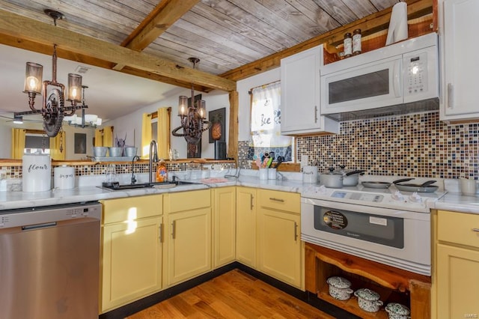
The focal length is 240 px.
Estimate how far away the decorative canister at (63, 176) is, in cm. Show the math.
Endpoints: (64, 165), (64, 189)
Actual size ~ 18.6 cm
Size in pixels = 189 - 165 = 24 px
Distance from the camera = focal length * actual size / size in pixels = 240 * 18.6 / 24 = 186.0 cm
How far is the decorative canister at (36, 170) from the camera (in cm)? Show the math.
Endpoints: (36, 154), (36, 192)
Actual size ~ 27.1 cm
Size in pixels = 192 - 154 = 38 px
Distance from the camera = focal length * actual size / size in pixels = 240 * 27.1 / 38 = 171.2 cm
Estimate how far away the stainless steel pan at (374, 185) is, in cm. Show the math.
Endpoints: (360, 183), (391, 185)
Actual size ~ 23.6 cm
Size in pixels = sqrt((391 - 360)**2 + (185 - 183)**2) = 31 px
Distance from the camera = focal length * actual size / size in pixels = 240 * 23.6 / 31 = 182.7 cm
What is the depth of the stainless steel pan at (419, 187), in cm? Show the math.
Endpoints: (393, 183), (438, 187)
Actual size ~ 31.6 cm
Size in pixels = sqrt((438 - 393)**2 + (187 - 183)**2) = 45 px
Distance from the camera = focal length * actual size / size in pixels = 240 * 31.6 / 45 = 168.5 cm
